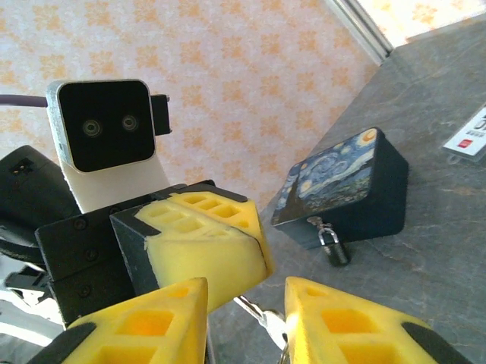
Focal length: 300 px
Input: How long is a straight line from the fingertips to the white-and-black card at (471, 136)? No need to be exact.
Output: Distance from the claw tips to the white-and-black card at (471, 136) is estimated at 38 centimetres.
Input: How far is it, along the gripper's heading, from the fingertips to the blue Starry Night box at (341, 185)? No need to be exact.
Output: The approach depth from the fingertips to the blue Starry Night box at (341, 185) is about 26 centimetres.
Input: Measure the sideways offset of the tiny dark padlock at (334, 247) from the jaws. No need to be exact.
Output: The lateral move that lines the hand up with the tiny dark padlock at (334, 247) is 12 centimetres right.
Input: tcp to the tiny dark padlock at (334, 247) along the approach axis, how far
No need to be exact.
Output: The along-axis distance from the fingertips to the tiny dark padlock at (334, 247) works out to 24 centimetres.
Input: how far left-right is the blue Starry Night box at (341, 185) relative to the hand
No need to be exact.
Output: The lateral offset of the blue Starry Night box at (341, 185) from the gripper fingertips is 12 centimetres right.
